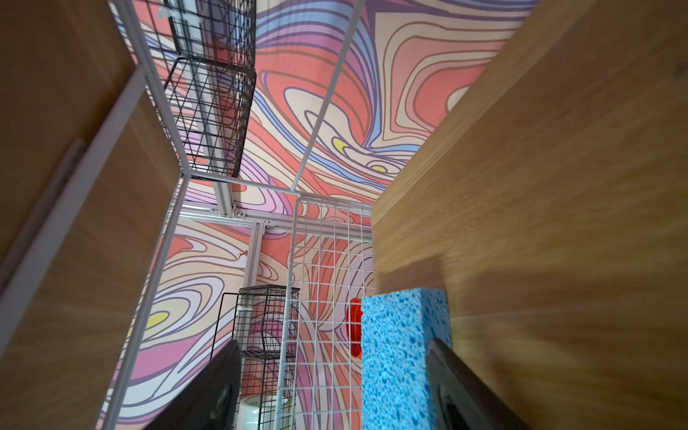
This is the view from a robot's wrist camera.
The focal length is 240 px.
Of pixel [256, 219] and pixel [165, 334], pixel [256, 219] is lower.
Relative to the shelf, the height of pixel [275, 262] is 3.0 inches.
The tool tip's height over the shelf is 2.3 inches.
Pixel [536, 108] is 0.0 inches above the shelf.
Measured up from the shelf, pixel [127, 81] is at 6.1 inches.
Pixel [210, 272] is 9.0 inches above the shelf.
